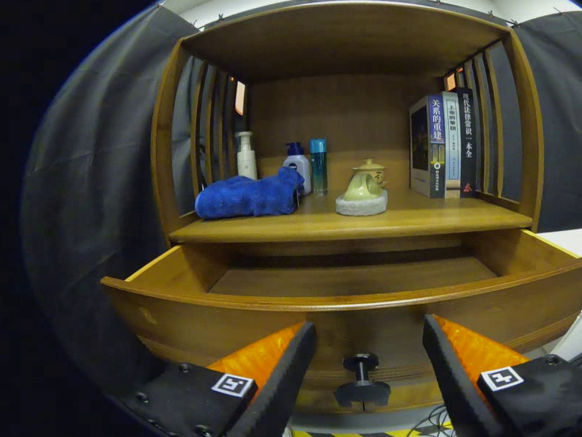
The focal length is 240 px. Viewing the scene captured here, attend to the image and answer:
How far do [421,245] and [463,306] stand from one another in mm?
360

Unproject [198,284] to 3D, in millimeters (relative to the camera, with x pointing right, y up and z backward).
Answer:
(-165, -121, -372)

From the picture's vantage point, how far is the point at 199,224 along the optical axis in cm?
39.0

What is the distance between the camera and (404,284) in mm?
324

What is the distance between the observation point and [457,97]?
33.0cm

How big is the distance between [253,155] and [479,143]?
1.658 feet

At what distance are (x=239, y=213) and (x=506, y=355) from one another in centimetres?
38.8

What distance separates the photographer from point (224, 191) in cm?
37.9

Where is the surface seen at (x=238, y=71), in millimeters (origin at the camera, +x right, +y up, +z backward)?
(-170, 409, -483)

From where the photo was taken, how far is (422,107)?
40.1cm

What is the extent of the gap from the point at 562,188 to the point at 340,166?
3.581 ft

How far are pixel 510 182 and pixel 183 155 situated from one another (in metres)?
1.534

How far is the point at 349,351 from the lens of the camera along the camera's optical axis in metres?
0.140

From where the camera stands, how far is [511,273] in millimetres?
232

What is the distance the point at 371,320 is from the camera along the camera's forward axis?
0.427 feet

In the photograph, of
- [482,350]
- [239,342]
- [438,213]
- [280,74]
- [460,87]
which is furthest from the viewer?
[280,74]

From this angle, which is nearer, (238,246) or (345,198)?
(345,198)

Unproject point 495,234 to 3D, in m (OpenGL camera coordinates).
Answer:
(0.326, -0.029, -0.285)

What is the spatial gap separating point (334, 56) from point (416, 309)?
1.878 feet

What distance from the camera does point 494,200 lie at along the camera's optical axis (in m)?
0.306

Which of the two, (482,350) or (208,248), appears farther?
(208,248)

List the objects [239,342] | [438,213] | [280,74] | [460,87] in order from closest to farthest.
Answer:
[239,342] → [438,213] → [460,87] → [280,74]

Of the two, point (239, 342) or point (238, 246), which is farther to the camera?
point (238, 246)
